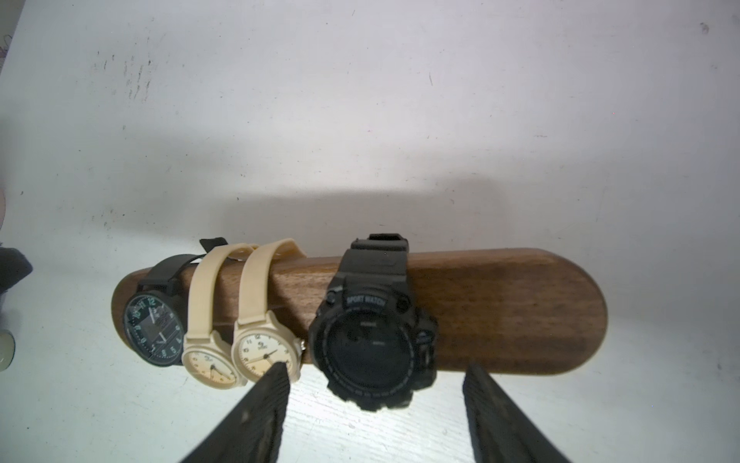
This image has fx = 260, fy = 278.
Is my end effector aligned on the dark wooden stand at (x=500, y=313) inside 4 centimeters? no
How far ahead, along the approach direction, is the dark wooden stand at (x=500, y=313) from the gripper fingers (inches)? about 0.8 inches
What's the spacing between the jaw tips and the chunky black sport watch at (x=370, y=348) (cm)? about 1.3 centimeters
